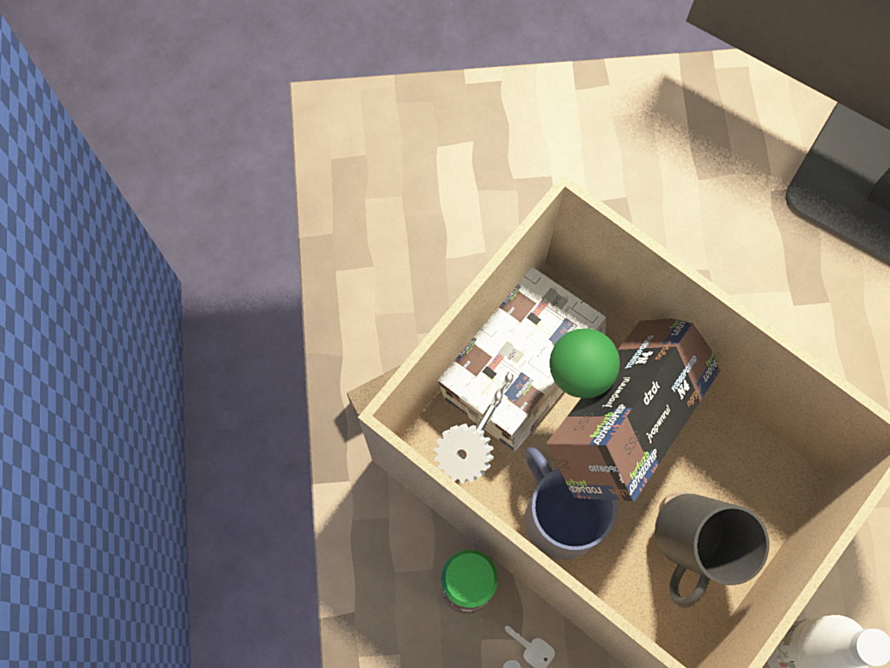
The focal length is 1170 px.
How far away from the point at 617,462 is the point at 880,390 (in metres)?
0.391

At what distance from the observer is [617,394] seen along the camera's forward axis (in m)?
1.101

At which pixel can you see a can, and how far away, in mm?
(468, 581), 1078 mm

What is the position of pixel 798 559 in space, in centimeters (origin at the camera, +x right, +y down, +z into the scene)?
(33.2, 21.2, 109.5)

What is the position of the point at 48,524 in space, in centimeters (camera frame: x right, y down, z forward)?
(-41.4, 19.9, 121.8)

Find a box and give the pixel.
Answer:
(635,411)

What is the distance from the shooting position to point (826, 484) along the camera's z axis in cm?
122.7

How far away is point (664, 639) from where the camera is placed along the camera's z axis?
119.1cm

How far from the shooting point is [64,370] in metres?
1.318

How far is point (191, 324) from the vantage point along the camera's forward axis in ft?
6.609

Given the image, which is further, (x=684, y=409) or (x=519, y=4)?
(x=519, y=4)

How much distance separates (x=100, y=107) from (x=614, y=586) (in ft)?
4.583

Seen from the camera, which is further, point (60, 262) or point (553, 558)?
point (60, 262)

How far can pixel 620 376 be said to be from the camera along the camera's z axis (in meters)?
1.128

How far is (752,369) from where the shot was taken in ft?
3.754

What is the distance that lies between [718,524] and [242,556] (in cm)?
95.5

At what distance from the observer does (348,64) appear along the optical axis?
2154 mm

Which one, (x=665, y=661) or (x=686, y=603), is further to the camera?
(x=686, y=603)

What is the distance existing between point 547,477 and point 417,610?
8.08 inches
